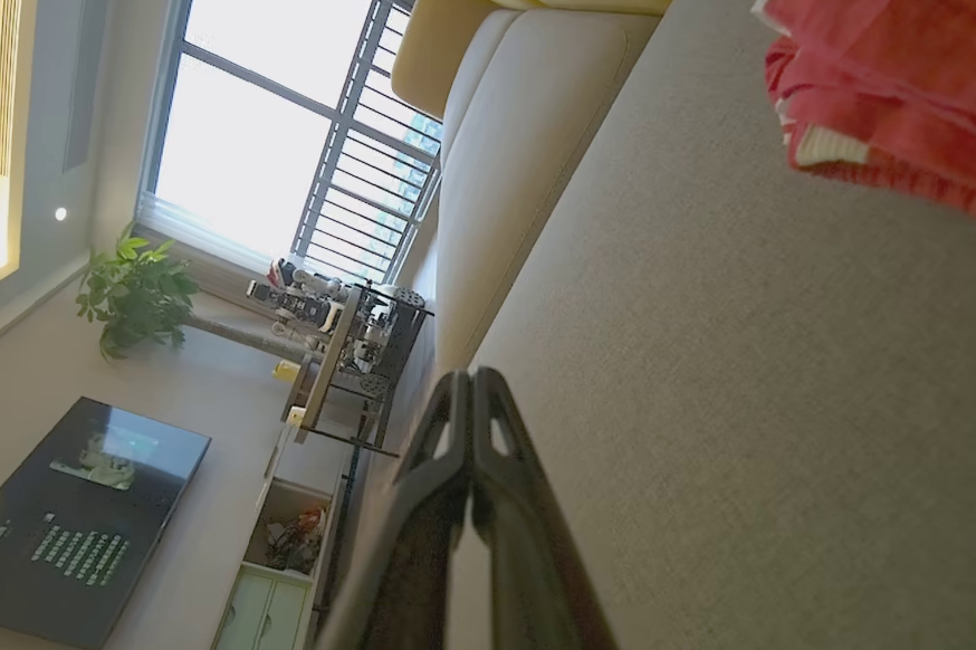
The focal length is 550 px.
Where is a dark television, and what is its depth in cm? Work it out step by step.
Location: (63, 518)
Endpoints: (3, 628), (117, 409)
Size in the image = √((117 - 3)² + (628 - 409)²) = 247 px
Actual size ≈ 121.2 cm
Depth = focal length · actual size / size in the image = 550 · 121.2 / 247 = 269.9 cm
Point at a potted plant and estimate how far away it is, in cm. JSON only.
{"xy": [133, 299], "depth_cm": 349.6}
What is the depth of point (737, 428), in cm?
18.6
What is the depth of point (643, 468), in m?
0.221
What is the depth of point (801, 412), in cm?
16.7
